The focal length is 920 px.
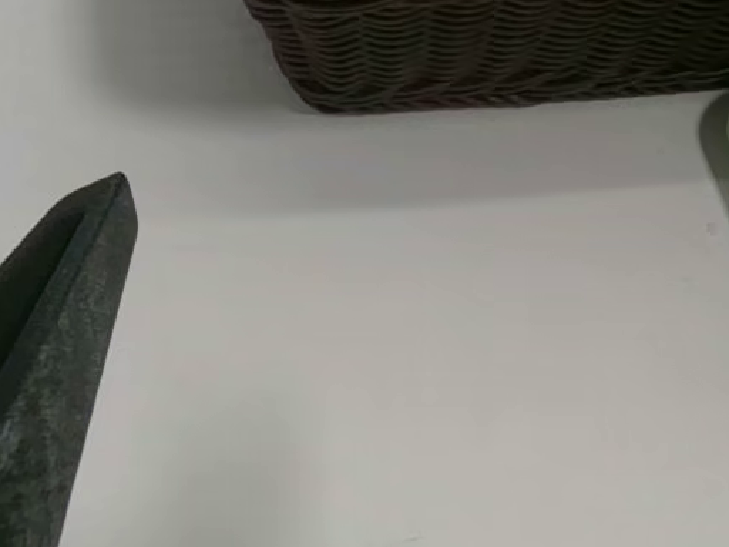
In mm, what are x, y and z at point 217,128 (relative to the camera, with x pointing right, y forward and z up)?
(-58, 364, 57)

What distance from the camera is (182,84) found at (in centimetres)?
37.6

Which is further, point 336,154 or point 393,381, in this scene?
point 336,154

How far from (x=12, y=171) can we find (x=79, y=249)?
0.268 meters

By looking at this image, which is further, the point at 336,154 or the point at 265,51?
the point at 265,51

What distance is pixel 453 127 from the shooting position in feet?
1.201

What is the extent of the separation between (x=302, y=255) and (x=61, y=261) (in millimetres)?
230

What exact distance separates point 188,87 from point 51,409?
0.300 metres

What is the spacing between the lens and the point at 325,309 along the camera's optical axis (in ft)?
1.047

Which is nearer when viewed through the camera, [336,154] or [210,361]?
[210,361]

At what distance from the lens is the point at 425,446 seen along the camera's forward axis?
0.958ft

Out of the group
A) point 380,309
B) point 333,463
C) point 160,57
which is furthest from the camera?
point 160,57

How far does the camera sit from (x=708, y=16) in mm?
324

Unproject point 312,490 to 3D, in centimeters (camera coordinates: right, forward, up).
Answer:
(-1.5, 28.4, -6.6)

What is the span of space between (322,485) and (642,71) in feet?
0.680

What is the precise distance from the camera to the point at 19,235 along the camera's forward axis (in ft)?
1.095

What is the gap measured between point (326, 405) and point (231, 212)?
0.280 feet

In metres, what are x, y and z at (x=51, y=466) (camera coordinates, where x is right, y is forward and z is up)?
(-0.031, 0.093, -0.019)

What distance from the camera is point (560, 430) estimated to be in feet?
0.970

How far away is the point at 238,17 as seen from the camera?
15.77 inches

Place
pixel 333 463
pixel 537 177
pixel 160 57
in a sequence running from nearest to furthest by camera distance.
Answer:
pixel 333 463 < pixel 537 177 < pixel 160 57

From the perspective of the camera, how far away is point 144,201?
1.125ft

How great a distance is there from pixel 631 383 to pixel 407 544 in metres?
0.092
